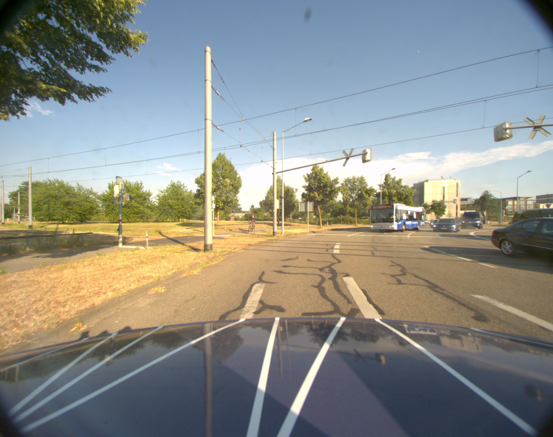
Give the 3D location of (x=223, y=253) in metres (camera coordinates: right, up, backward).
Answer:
(-2.49, -1.50, -8.98)

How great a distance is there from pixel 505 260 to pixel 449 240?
6929mm

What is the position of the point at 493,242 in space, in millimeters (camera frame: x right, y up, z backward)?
(8802, -872, -7912)

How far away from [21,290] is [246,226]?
26718 mm

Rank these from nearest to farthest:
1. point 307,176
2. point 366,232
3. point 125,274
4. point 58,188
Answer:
1. point 125,274
2. point 366,232
3. point 307,176
4. point 58,188

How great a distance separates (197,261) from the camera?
7110 millimetres

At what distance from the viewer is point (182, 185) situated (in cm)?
4668

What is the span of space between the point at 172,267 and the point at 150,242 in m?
9.43

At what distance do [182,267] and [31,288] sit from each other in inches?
126

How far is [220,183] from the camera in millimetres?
26579

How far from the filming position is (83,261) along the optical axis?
7170 mm

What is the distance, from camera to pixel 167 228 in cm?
2537

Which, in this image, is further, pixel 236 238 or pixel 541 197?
pixel 541 197

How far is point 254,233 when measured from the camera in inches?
790

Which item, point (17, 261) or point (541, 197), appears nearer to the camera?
point (17, 261)

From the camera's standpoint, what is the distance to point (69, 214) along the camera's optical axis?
36.0 metres

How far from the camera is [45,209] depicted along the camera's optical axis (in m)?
35.0

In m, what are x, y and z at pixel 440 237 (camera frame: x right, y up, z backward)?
(13.26, -1.36, -15.84)

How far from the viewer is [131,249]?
10653 mm

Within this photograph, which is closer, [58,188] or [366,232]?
[366,232]

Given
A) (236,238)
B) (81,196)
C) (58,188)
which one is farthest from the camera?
(81,196)

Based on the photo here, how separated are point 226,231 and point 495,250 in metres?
20.7

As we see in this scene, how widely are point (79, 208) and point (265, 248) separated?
147ft
